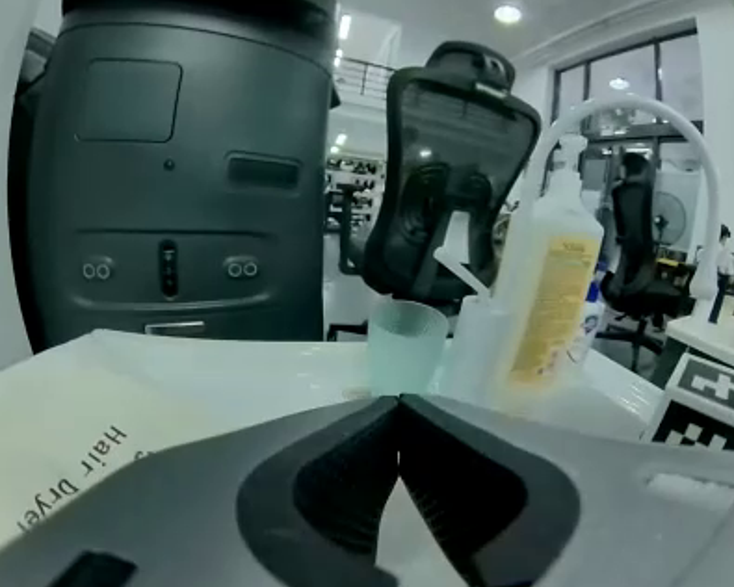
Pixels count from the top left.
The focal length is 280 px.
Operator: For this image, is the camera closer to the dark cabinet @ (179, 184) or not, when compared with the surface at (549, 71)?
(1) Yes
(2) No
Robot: (1)
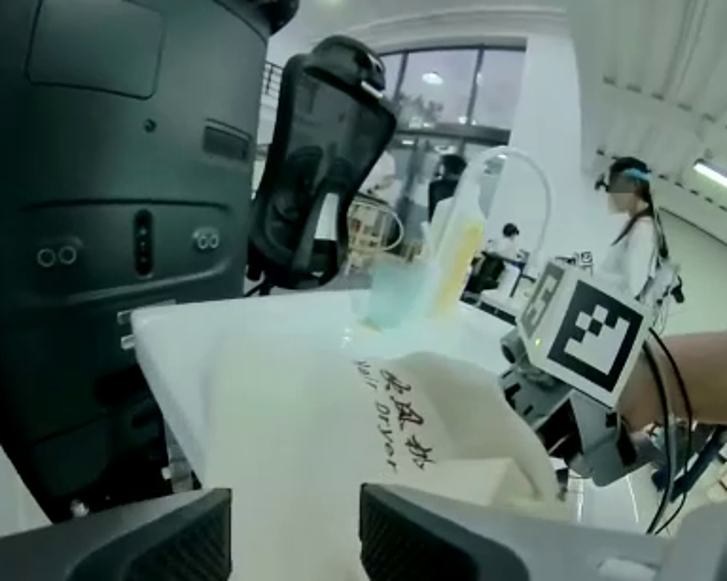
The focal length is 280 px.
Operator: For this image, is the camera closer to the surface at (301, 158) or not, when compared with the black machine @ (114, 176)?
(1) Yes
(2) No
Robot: (2)
